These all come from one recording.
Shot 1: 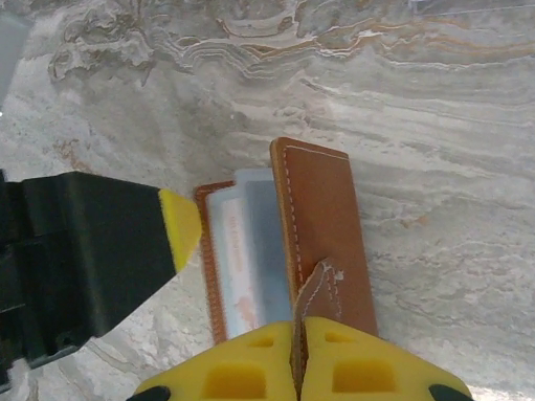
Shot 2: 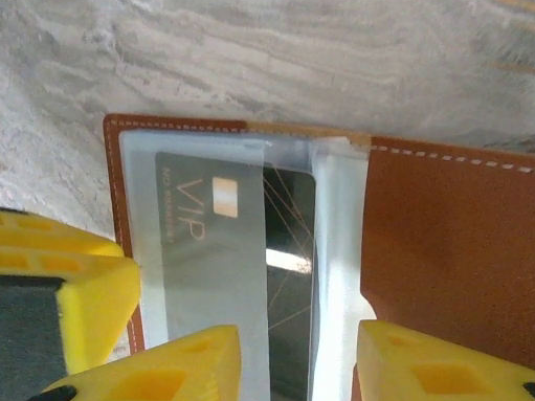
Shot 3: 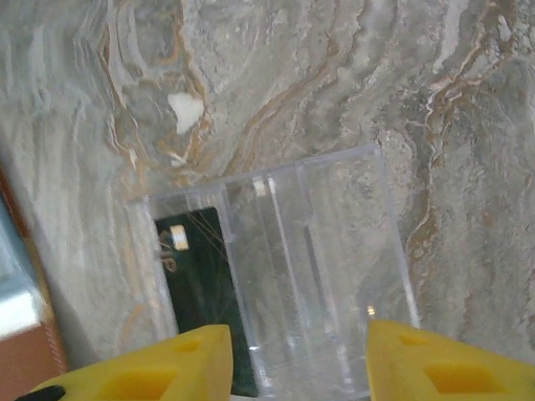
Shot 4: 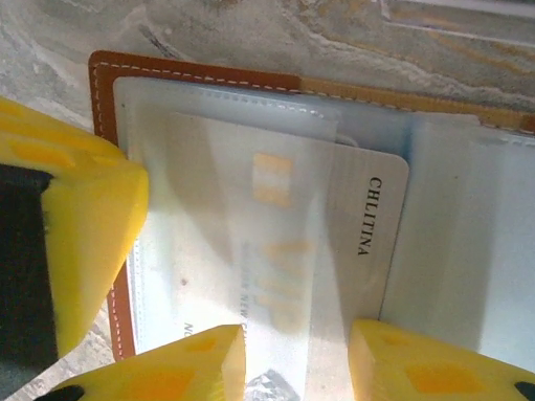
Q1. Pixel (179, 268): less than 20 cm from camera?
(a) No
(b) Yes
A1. b

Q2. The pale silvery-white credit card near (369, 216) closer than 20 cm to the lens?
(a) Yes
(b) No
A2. a

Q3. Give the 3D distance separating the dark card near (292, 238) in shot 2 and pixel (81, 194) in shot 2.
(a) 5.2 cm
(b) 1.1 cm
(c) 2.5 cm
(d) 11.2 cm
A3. d

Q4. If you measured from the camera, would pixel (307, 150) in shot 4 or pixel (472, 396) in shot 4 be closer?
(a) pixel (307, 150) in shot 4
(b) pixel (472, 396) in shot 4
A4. b

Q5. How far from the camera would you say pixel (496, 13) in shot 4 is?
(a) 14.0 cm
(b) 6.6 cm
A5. b

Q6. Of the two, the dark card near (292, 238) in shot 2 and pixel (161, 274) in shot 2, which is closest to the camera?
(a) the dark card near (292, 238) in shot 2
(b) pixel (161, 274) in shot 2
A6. a

